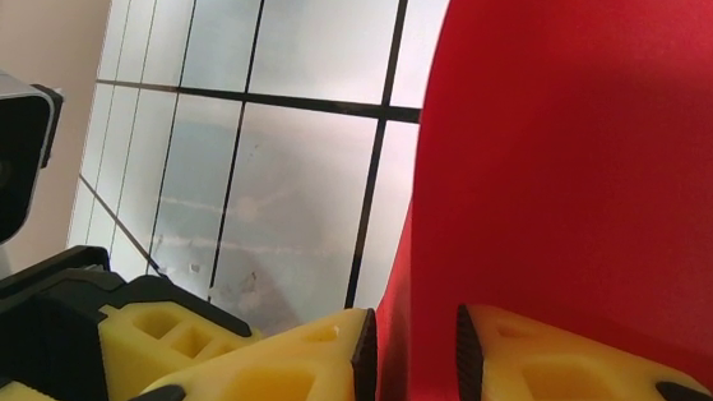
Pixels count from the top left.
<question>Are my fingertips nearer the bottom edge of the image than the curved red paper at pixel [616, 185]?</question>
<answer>Yes.</answer>
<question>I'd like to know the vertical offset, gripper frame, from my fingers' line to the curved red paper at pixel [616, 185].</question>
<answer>Offset is 3.0 centimeters up.</answer>
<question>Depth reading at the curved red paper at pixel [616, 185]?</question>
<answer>Around 8.2 centimeters.</answer>
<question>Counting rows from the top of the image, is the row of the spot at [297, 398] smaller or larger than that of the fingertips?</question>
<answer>The row number is larger for the spot at [297, 398].</answer>
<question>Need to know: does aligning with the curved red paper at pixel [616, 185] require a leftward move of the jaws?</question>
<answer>No</answer>
